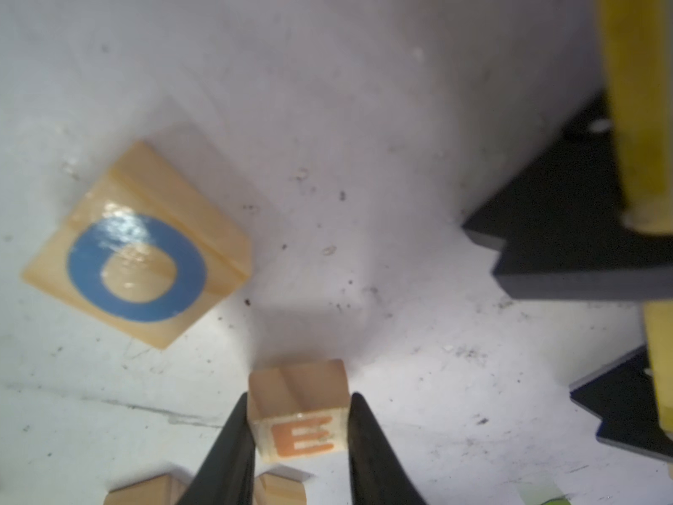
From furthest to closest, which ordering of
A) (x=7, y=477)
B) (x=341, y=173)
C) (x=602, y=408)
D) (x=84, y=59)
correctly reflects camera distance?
(x=602, y=408), (x=7, y=477), (x=341, y=173), (x=84, y=59)

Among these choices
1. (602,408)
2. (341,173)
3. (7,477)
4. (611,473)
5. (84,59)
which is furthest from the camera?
(611,473)

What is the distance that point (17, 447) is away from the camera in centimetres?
8.9

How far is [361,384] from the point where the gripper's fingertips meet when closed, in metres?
0.030

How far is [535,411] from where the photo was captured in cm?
17.2

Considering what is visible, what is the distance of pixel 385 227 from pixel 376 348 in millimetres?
48

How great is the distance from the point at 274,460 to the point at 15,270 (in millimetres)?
86

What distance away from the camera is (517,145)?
0.236 feet

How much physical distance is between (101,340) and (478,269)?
0.114 m

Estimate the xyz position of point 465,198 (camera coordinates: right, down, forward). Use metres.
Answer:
(0.033, -0.013, 0.077)

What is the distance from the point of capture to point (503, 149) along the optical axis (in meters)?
0.072

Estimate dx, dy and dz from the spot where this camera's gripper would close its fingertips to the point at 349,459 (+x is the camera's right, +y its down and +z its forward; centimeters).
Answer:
(1.5, 1.1, -0.5)

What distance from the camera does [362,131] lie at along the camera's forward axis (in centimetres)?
6.1

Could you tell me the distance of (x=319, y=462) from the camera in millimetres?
148

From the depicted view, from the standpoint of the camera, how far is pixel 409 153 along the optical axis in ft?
0.218

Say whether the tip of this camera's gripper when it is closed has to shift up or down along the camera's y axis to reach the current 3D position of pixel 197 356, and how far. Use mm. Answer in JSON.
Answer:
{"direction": "up", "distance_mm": 18}

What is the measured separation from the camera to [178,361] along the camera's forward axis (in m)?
0.085

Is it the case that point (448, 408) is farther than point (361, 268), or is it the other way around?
point (448, 408)

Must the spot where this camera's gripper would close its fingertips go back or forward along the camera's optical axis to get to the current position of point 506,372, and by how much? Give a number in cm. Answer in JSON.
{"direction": "forward", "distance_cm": 4.2}

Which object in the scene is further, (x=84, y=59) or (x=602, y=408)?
(x=602, y=408)

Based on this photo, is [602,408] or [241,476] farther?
[602,408]

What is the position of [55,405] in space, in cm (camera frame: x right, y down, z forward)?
(-9.1, 4.7, 8.2)

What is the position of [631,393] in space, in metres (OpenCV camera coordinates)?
(0.132, 0.059, 0.145)

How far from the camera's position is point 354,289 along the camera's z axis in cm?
8.6

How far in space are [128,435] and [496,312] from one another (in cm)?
14.3

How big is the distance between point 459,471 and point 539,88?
0.224m

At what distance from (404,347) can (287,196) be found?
0.073 metres
